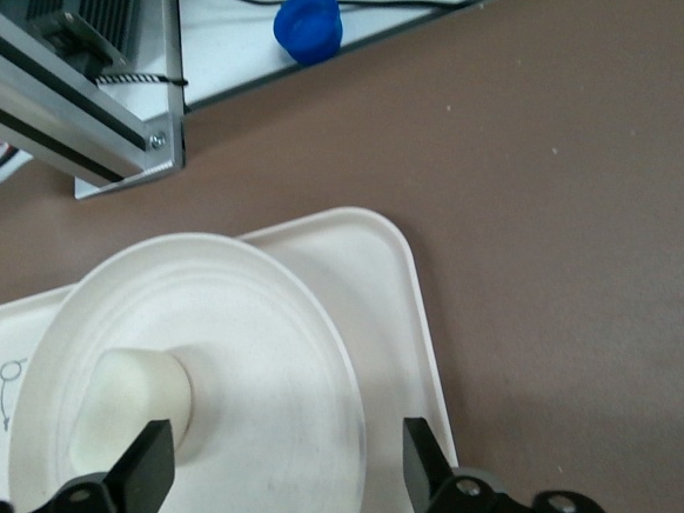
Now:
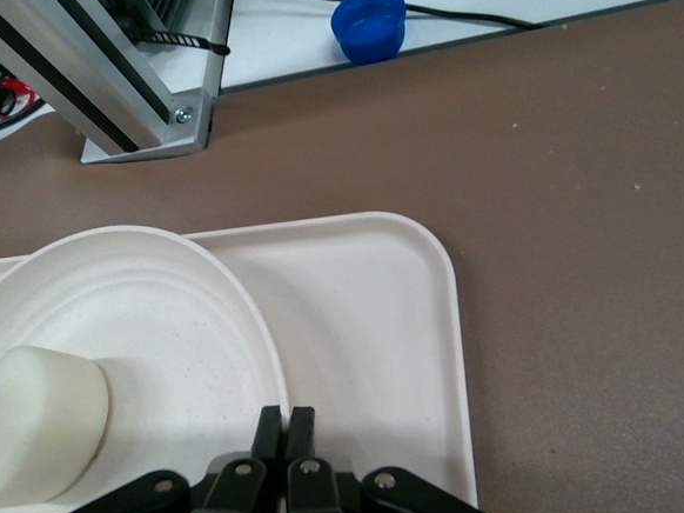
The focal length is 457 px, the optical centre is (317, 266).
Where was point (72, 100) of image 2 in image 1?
[58, 151]
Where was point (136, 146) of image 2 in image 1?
[121, 176]
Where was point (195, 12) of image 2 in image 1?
[146, 30]
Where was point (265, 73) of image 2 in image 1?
[222, 85]
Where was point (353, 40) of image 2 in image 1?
[296, 43]
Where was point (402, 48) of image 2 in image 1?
[342, 43]
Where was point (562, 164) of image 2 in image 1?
[492, 138]
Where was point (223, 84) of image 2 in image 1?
[188, 102]
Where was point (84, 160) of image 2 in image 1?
[77, 196]
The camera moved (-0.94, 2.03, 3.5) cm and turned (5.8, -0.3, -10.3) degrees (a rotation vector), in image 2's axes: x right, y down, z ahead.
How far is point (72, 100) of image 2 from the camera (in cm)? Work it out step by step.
Match in image 1: (58, 151)
Lens distortion: small
Without the rotation = (58, 151) rotated by (-5.8, 0.3, 10.3) degrees = (87, 157)
Disparity in y = 157 - 100 = 57 px
Pixels from centre = 157 - 266 = -109 px
Depth = (focal length * move down - pixels from centre * move ahead) / disparity = (457 * 2.03 - (-109) * 3.5) / 57 = (927.71 - (-381.5)) / 57 = 1309.21 / 57 = 23.0 cm
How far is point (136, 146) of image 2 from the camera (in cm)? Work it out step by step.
Match in image 1: (121, 176)
Lens distortion: small
Without the rotation = (121, 176) rotated by (-5.8, 0.3, 10.3) degrees = (142, 191)
Disparity in y = 191 - 146 = 45 px
Pixels from centre = 191 - 266 = -75 px
Depth = (focal length * move down - pixels from centre * move ahead) / disparity = (457 * 2.03 - (-75) * 3.5) / 45 = (927.71 - (-262.5)) / 45 = 1190.21 / 45 = 26.4 cm
